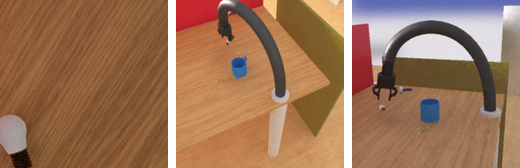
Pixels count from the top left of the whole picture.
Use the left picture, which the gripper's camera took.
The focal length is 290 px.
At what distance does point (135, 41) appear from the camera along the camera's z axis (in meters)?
0.215

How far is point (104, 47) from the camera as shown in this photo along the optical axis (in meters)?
0.214

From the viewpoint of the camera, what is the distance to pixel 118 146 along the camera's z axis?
0.699ft

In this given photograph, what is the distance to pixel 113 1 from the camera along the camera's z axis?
215mm
